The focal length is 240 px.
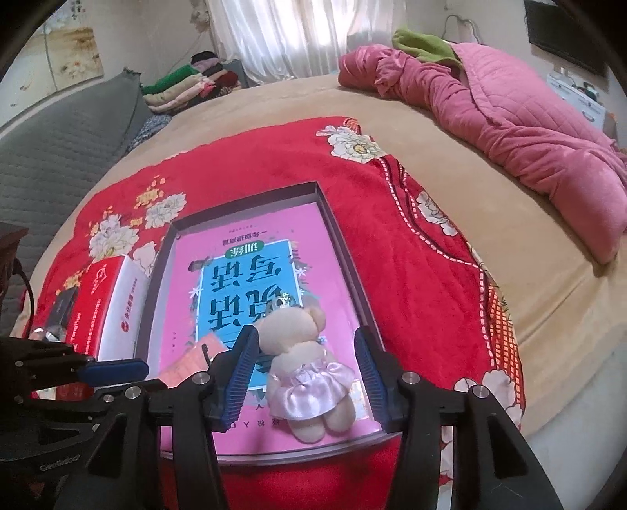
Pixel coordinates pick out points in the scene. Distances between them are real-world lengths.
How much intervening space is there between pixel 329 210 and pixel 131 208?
19.59 inches

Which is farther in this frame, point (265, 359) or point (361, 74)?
point (361, 74)

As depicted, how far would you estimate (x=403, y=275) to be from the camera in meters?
0.227

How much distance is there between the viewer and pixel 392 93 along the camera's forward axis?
26.47 inches

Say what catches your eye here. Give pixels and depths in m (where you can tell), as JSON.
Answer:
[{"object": "pink dress", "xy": [304, 370], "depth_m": 0.158}, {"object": "shallow grey box", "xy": [314, 188], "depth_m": 0.321}, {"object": "rumpled pink quilt", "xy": [510, 118]}]

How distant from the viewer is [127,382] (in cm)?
12.9

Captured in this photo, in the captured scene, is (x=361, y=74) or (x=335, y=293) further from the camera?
(x=361, y=74)

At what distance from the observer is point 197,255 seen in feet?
0.983

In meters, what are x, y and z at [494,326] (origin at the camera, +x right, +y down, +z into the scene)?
(0.173, 0.054, 0.172)

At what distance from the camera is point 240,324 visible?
0.228 m

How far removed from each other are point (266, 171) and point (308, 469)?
1.426 ft

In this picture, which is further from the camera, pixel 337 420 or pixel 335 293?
pixel 335 293

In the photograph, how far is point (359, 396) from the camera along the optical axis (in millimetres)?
167

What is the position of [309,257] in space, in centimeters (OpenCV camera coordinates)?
(0.1, -1.2, 27.0)

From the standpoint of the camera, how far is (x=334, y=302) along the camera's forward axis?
9.03 inches

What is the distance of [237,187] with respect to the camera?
1.316ft

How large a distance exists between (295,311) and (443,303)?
5.57 inches

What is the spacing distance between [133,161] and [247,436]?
3.606 feet
